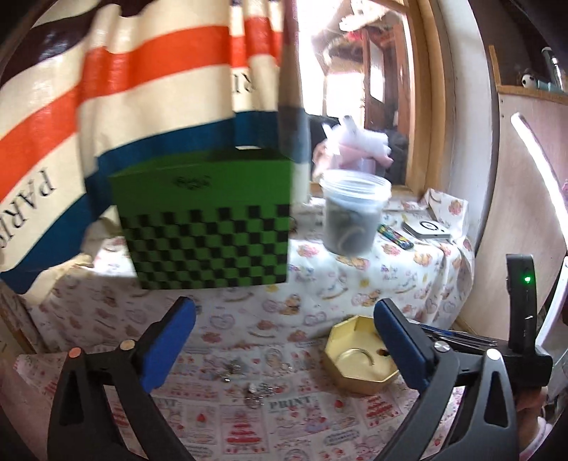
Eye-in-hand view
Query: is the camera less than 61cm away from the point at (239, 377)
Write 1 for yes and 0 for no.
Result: 1
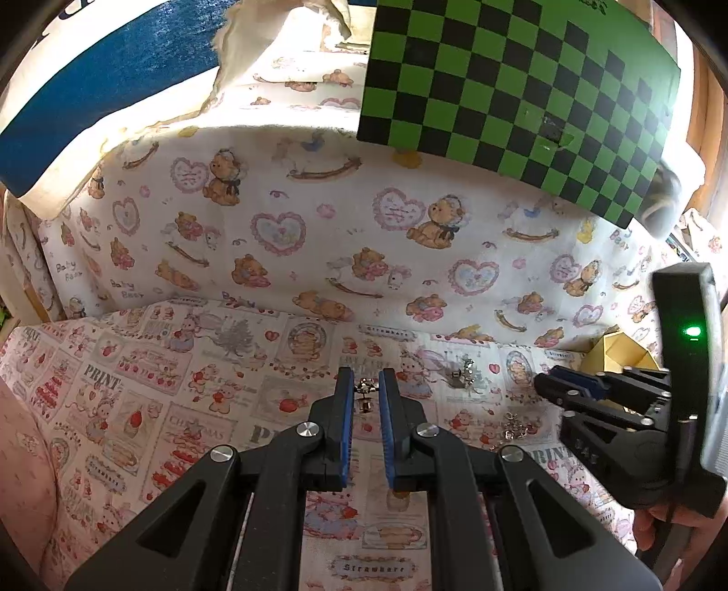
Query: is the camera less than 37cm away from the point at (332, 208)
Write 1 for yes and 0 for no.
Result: 1
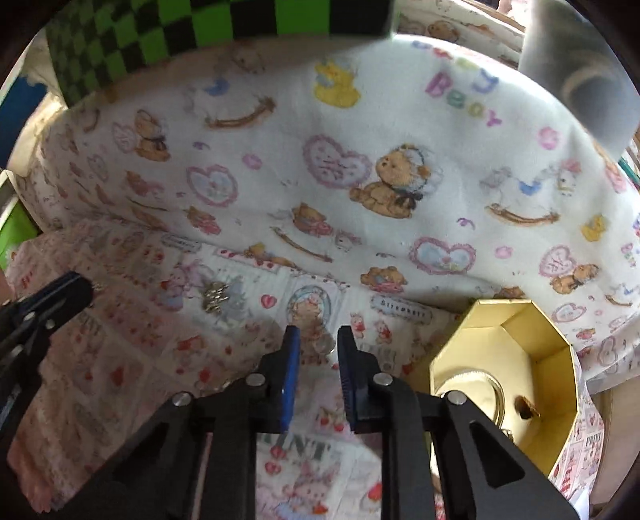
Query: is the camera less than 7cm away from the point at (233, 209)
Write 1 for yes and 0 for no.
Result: 0
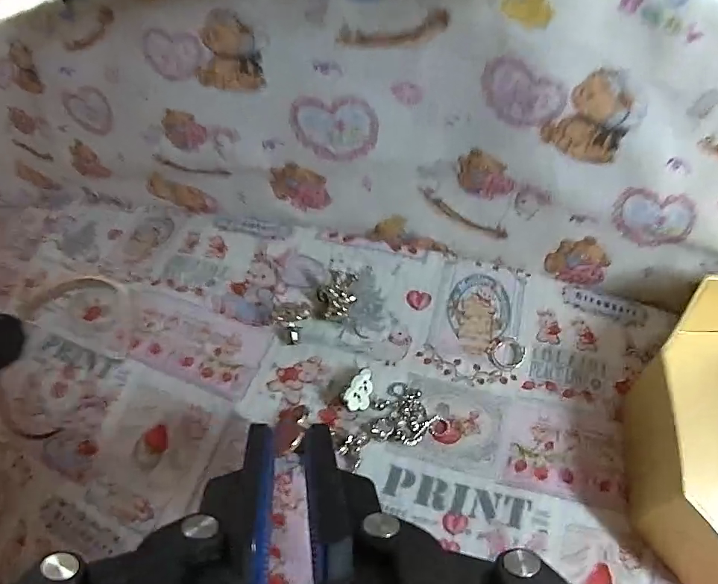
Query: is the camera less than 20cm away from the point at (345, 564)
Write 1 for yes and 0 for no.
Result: 1
